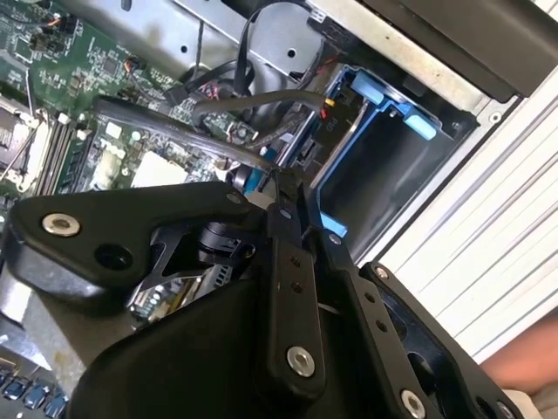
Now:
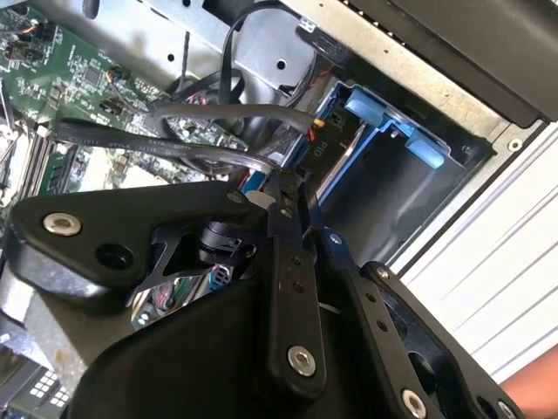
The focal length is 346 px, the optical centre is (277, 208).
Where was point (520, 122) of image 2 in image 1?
[499, 98]
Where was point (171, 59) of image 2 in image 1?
[184, 51]
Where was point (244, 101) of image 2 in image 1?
[253, 91]
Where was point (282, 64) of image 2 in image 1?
[292, 52]
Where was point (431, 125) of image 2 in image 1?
[425, 102]
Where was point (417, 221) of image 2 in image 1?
[413, 189]
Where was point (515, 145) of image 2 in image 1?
[495, 117]
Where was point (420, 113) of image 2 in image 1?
[416, 92]
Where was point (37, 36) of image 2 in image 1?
[60, 29]
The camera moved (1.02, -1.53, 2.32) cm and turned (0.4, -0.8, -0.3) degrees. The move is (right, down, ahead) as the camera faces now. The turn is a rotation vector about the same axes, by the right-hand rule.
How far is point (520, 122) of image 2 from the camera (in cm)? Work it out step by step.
Match in image 1: (499, 98)
Lens distortion: small
Corrected for the turn = (499, 98) rotated by (-0.4, 0.8, 0.3) degrees = (506, 101)
Parallax in y = 101 - 122 = -21 px
Pixels from centre = 101 - 208 = -107 px
Depth = (focal length * move down - pixels from centre * move ahead) / parallax = (346 * (-1.53) - (-107) * 2.32) / (-21) = (-529.38 - (-248.24)) / (-21) = -281.14 / (-21) = 13.4 cm
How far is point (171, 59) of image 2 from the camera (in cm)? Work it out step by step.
Match in image 1: (184, 51)
Lens distortion: small
Corrected for the turn = (184, 51) rotated by (-0.4, 0.8, 0.3) degrees = (190, 54)
Parallax in x = 190 - 171 = 19 px
Pixels from centre = 190 - 277 = -87 px
Depth = (focal length * move right - pixels from centre * move ahead) / parallax = (346 * 1.02 - (-87) * 2.32) / 19 = (352.92 - (-201.84)) / 19 = 554.76 / 19 = 29.2 cm
